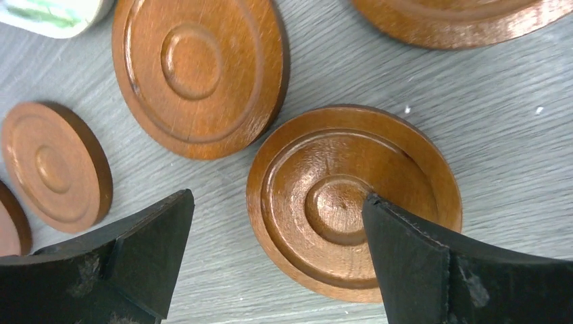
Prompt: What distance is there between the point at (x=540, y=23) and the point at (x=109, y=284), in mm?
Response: 163

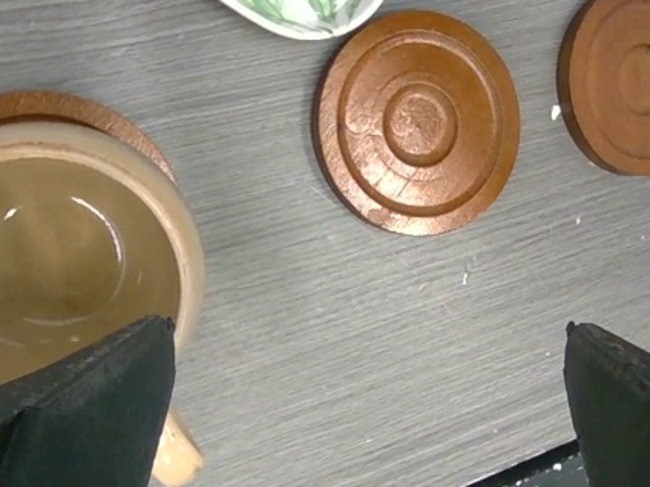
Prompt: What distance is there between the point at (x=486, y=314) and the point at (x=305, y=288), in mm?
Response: 104

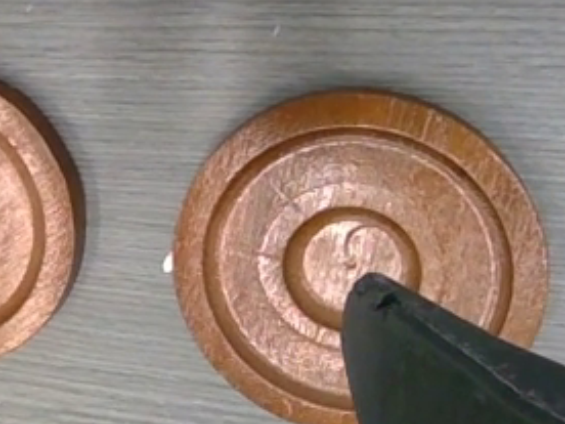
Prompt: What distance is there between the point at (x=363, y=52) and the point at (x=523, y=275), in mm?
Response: 78

